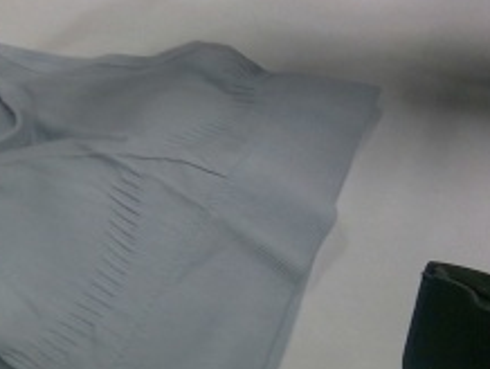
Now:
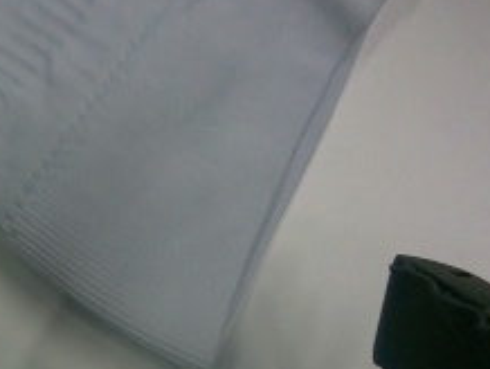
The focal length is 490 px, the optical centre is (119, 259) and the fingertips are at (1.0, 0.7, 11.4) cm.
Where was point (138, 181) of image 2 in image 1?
out of view
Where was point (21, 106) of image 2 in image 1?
[77, 360]
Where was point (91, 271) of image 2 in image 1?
out of view
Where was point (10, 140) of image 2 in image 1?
out of view
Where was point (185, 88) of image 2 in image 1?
[181, 334]
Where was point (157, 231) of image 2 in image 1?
out of view
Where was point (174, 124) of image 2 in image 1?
[175, 359]
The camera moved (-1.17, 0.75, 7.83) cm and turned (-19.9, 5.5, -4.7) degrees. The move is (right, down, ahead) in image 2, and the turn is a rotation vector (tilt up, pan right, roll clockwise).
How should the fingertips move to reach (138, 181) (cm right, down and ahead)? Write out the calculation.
Match in image 1: out of view, so can't triangulate
Depth by eye ≈ 13.6 cm
Right of the camera = (x - centre x) * depth / focal length = (138 - 119) * 13.6 / 490 = 0.5 cm
Down from the camera = (y - centre y) * depth / focal length = (181 - 259) * 13.6 / 490 = -2.2 cm
Offset = (right, down, depth) - fingertips = (0.5, -2.2, 13.6) - (1.0, 0.7, 11.4) = (-0.5, -2.9, 2.2) cm
Between the fingers? no
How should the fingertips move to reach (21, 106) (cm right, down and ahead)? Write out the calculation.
Match in image 1: (77, 360)
Lens distortion: small
Without the rotation = (77, 360) rotated by (19.9, -5.5, 4.7) degrees = (28, 182)
Disparity in y = 182 - 106 = 76 px
Pixels from centre = 182 - 259 = -77 px
Depth = (focal length * move down - pixels from centre * move ahead) / disparity = (490 * 0.75 - (-77) * 7.83) / 76 = (367.5 - (-602.91)) / 76 = 970.41 / 76 = 12.8 cm
Right of the camera = (x - centre x) * depth / focal length = (21 - 119) * 12.8 / 490 = -2.6 cm
Down from the camera = (y - centre y) * depth / focal length = (106 - 259) * 12.8 / 490 = -4.0 cm
Offset = (right, down, depth) - fingertips = (-2.6, -4.0, 12.8) - (1.0, 0.7, 11.4) = (-3.6, -4.7, 1.4) cm
Between the fingers? no
